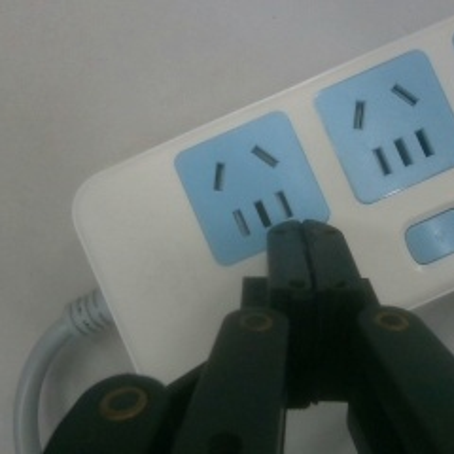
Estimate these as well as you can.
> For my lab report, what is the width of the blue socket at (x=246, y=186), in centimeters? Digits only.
3
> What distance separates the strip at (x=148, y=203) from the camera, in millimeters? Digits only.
114
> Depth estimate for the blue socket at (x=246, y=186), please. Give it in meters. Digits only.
0.11
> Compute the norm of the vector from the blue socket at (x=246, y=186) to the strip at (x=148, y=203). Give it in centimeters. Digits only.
3
